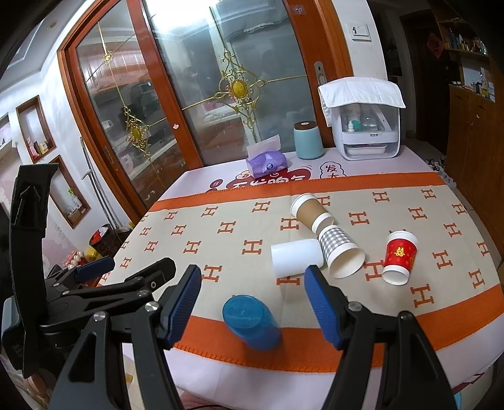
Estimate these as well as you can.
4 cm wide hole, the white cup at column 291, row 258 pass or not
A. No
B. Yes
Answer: A
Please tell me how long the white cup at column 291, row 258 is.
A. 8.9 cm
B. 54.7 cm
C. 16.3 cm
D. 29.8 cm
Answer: A
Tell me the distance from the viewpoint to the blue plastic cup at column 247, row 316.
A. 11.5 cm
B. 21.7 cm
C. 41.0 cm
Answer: B
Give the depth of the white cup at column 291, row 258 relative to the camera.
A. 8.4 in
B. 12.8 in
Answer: B
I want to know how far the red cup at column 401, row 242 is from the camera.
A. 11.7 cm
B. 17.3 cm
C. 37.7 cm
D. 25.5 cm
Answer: D
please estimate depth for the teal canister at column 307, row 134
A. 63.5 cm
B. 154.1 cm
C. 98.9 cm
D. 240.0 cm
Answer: A
